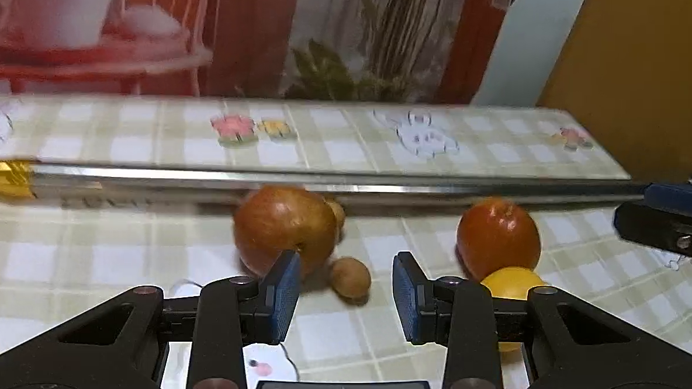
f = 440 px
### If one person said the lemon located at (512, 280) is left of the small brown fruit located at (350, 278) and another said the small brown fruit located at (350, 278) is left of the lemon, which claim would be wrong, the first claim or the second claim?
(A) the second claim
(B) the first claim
(B)

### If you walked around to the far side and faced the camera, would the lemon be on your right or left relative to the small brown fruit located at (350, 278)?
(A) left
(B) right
(A)

